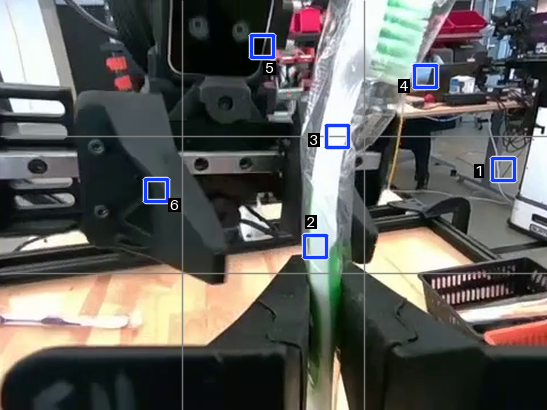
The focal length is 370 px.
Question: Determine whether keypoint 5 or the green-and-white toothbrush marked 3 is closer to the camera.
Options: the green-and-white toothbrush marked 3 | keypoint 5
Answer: the green-and-white toothbrush marked 3

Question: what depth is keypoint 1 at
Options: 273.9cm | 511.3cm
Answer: 273.9cm

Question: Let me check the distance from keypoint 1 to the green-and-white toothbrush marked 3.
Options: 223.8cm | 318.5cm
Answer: 318.5cm

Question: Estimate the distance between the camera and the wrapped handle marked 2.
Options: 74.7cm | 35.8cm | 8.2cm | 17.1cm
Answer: 8.2cm

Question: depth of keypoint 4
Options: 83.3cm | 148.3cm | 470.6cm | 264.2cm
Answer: 264.2cm

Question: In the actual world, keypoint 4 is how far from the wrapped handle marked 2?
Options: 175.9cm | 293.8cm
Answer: 293.8cm

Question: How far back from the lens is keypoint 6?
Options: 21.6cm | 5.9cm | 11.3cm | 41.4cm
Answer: 11.3cm

